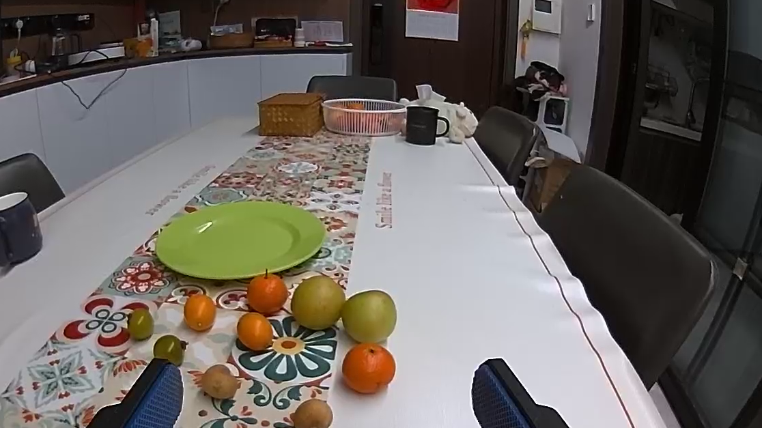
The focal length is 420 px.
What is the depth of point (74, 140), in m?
1.326
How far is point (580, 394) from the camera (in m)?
0.306
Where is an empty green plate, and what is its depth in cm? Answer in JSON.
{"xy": [241, 239], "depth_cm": 55.5}
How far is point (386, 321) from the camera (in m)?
0.359
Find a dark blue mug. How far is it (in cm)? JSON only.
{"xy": [11, 227], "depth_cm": 47.1}
